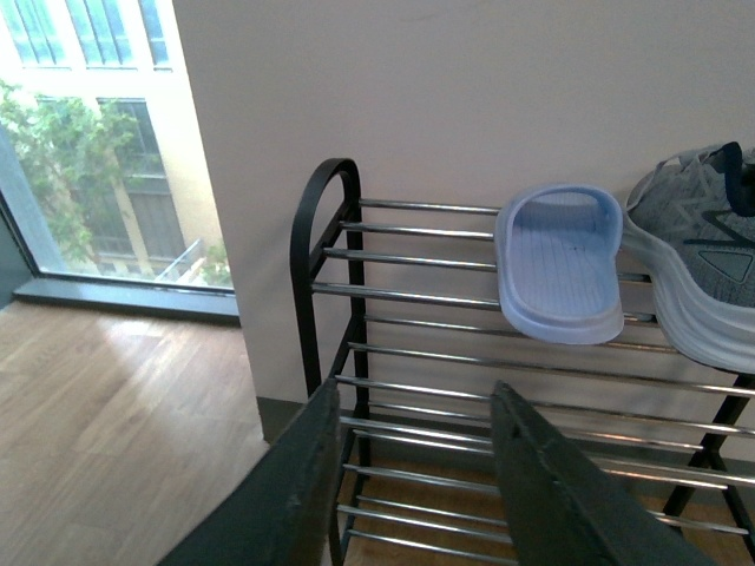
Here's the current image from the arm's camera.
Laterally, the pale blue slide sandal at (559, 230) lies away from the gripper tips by 6.0 in right.
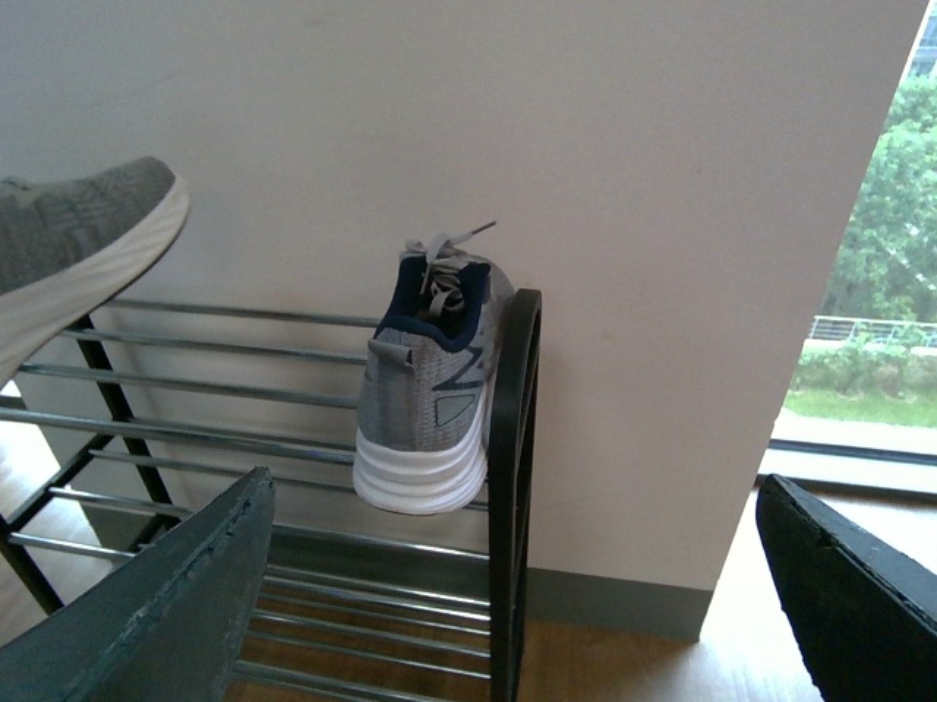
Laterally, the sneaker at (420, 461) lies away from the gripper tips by 1.4 in left.
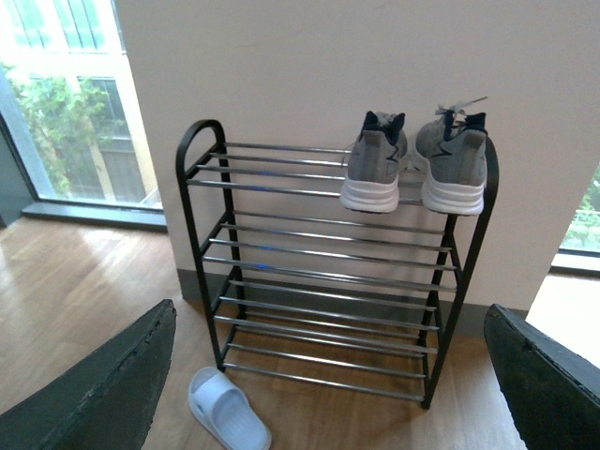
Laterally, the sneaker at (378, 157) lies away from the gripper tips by 3.4 in right.
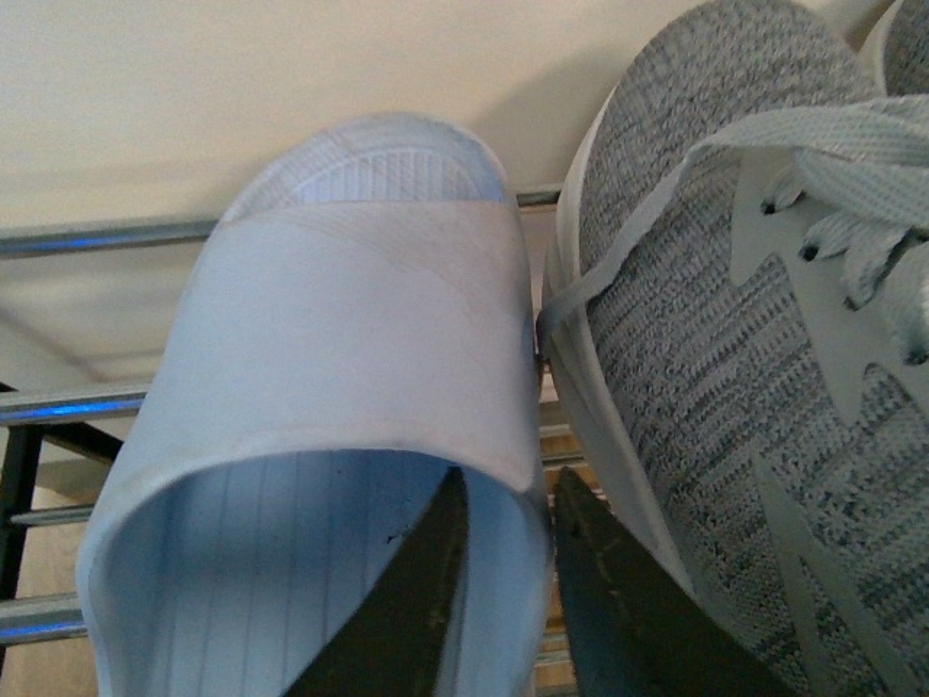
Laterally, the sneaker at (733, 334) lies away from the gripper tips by 1.7 in right.
